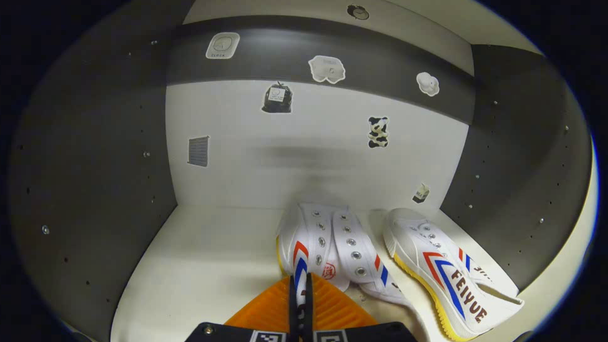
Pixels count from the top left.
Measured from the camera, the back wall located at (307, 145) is 257 mm away.
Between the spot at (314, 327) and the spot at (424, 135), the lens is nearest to the spot at (314, 327).
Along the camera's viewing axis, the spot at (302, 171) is 271 mm out.
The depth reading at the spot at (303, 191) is 284 mm.
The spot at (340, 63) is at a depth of 216 mm.
